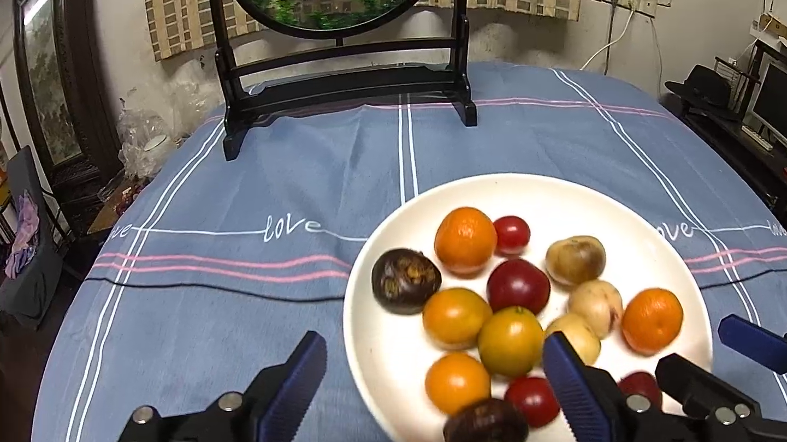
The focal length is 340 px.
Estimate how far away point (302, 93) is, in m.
0.427
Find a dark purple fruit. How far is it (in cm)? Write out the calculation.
Position in the image: (407, 276)
Opposite edges: (382, 306), (423, 255)
Size in pixels = √((423 − 382)² + (306 − 255)²) = 65 px
Physical size ≈ 4.3 cm
Distance from the camera = focal length × physical size / size in pixels = 340 × 4.3 / 65 = 22.5 cm
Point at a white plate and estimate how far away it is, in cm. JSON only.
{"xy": [389, 348], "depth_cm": 20.3}
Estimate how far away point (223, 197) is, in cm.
32.3
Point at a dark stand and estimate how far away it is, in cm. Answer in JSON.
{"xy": [371, 82], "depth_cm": 44.1}
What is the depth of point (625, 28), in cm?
90.2
